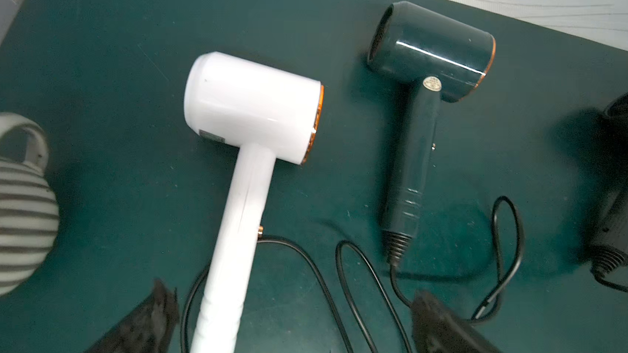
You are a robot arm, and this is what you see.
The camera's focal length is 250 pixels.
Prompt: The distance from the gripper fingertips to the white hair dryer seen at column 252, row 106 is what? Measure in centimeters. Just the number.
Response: 14.3

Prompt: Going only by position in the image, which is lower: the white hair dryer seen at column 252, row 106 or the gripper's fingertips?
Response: the gripper's fingertips

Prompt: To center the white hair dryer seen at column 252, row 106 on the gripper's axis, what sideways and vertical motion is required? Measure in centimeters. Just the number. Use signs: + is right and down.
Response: [-3.1, -3.7]

